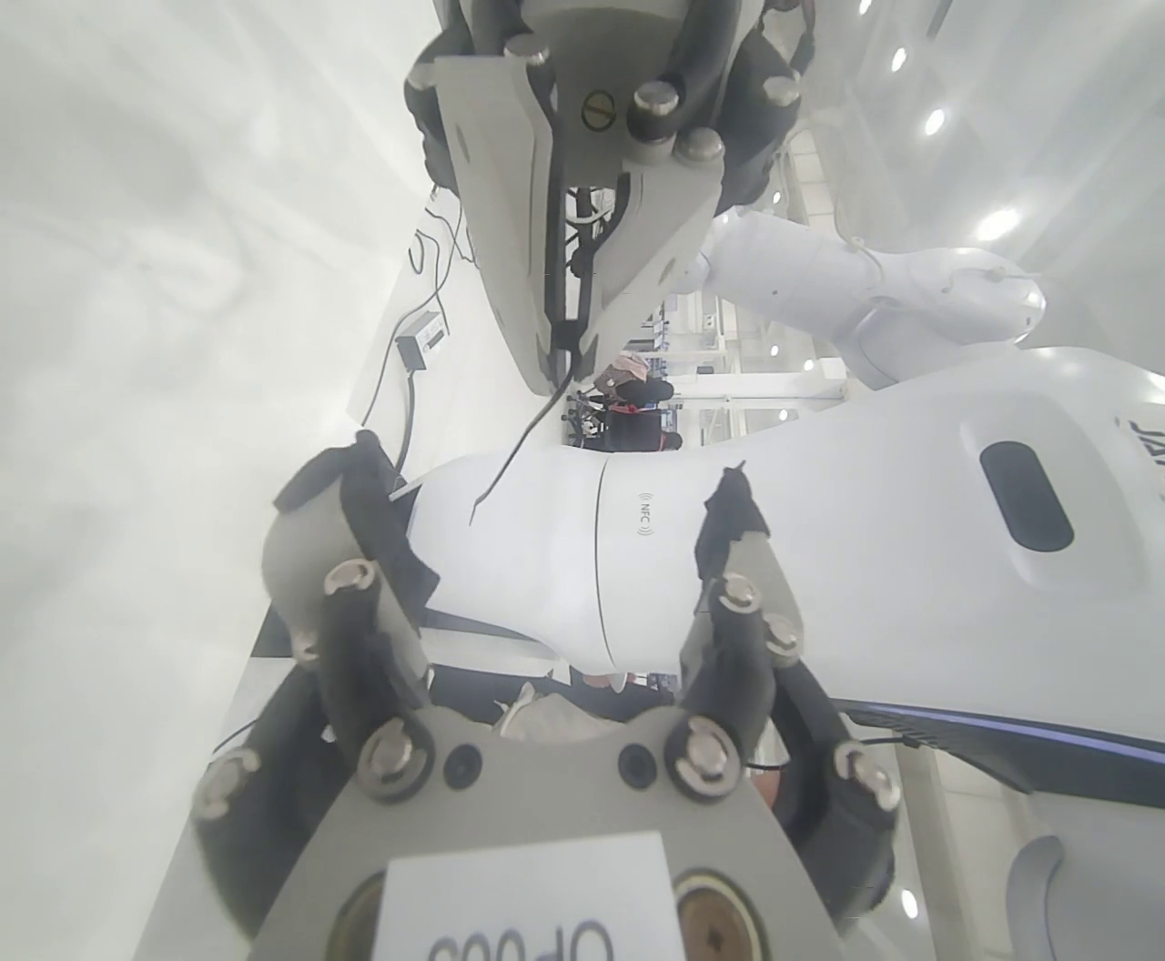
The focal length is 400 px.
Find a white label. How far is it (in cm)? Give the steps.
Pixel: (596, 899)
Opposite edges: (384, 896), (673, 896)
Span in pixels = 673 - 384 = 289 px
Actual span: about 3.3 cm
Distance = focal length * actual span / span in pixels = 400 * 3.3 / 289 = 4.6 cm
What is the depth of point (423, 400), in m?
1.747
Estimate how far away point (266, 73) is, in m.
0.274
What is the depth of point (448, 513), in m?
0.386
